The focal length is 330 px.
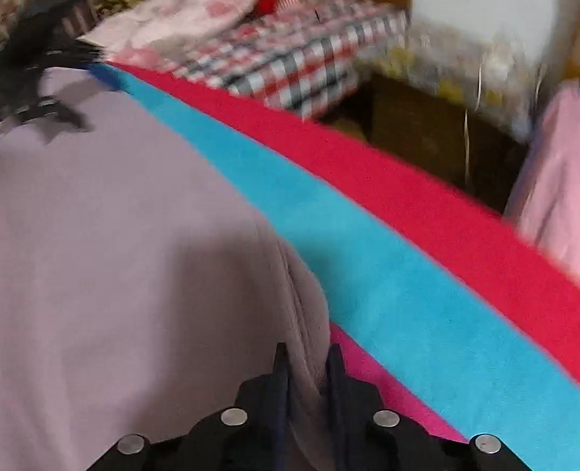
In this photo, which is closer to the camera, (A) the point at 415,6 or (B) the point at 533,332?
(B) the point at 533,332

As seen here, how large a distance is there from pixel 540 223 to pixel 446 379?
1.073ft

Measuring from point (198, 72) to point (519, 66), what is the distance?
3.065 ft

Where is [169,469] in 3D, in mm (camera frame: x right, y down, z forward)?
(-29, 54, 59)

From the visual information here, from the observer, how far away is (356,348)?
0.152 meters

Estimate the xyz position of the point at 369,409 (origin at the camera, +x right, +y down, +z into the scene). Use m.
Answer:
(0.022, 0.048, 0.081)

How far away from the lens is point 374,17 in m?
0.941

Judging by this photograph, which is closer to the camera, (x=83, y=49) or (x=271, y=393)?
(x=271, y=393)

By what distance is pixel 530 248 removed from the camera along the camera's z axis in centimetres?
18.2

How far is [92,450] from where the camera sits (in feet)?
0.416

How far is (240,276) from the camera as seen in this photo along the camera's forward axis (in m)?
0.181

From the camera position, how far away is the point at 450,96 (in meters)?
0.780

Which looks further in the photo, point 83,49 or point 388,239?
point 83,49

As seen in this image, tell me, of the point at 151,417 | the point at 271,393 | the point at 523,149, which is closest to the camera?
the point at 271,393

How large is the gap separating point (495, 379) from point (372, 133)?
3.755 feet

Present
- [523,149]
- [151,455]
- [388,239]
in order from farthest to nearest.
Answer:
1. [523,149]
2. [388,239]
3. [151,455]

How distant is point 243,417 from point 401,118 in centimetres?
110.1

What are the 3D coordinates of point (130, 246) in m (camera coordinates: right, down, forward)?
(-0.107, 0.005, 0.204)

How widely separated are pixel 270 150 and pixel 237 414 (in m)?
0.209

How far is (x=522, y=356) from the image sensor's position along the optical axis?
0.136 m

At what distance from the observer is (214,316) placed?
0.557 feet

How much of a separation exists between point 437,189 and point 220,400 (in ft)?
0.638

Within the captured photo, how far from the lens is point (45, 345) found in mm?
163
